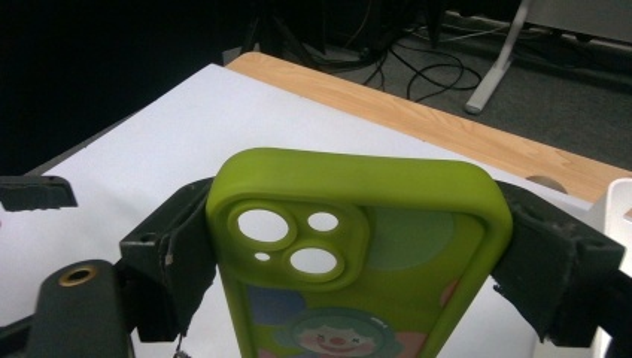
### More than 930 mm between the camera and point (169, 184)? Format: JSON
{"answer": false}

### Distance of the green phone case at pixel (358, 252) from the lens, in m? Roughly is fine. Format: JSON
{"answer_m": 0.08}

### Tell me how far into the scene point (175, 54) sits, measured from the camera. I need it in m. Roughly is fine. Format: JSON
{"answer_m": 1.19}

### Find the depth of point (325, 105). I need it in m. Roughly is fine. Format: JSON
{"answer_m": 0.52}

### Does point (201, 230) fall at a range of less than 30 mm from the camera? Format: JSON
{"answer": false}

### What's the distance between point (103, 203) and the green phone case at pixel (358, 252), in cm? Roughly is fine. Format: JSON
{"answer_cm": 41}

